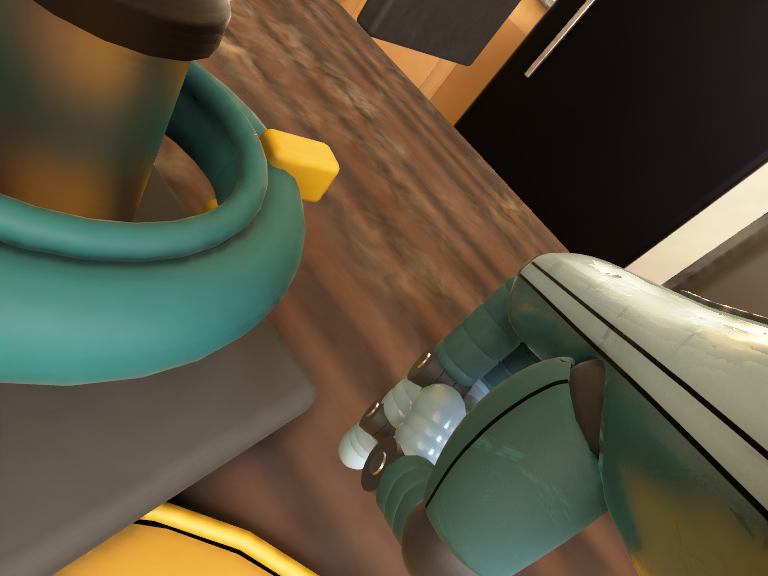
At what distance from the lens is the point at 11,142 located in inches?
4.05

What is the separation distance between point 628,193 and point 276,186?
1689mm

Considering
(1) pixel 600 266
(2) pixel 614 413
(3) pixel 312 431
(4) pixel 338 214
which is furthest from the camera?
(4) pixel 338 214

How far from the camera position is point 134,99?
0.101 metres

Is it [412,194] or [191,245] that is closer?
[191,245]

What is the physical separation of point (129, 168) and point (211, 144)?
0.041m

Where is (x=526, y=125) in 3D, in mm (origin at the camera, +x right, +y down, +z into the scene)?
(501, -571, 1714)

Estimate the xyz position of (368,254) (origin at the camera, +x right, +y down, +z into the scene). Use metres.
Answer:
(-0.010, -0.021, 0.301)

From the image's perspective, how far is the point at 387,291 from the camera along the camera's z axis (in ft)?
0.947

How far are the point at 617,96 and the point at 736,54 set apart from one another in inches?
12.13

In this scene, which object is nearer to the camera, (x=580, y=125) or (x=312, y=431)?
(x=312, y=431)

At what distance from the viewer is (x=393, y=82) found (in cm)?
54.3

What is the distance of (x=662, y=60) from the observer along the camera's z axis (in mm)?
1455

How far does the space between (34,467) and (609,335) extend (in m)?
0.136

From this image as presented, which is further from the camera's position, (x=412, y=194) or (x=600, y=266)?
(x=412, y=194)

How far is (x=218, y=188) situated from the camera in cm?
14.9

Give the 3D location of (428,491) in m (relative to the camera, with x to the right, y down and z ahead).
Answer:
(0.008, 0.037, 0.088)

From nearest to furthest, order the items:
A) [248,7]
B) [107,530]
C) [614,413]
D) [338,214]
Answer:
[614,413], [107,530], [338,214], [248,7]

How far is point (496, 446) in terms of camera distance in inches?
3.06

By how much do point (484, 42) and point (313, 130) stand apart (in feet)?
3.253

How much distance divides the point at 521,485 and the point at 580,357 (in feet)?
0.079

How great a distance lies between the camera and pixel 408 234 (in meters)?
0.347

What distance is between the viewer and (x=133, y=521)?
13.4 cm
